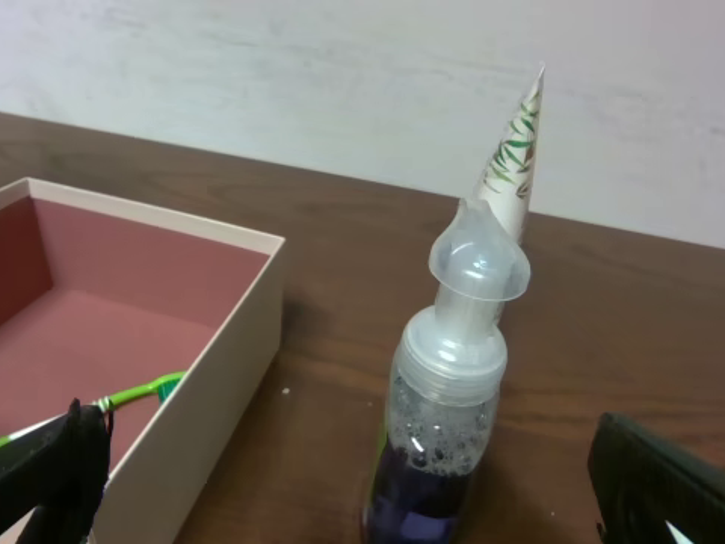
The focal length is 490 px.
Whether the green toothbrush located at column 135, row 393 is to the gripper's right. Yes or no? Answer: no
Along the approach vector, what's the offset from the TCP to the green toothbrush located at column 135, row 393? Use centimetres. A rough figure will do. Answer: ~17 centimetres
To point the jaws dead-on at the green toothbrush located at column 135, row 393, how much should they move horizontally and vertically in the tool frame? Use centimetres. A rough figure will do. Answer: 13 centimetres to the left and 12 centimetres down
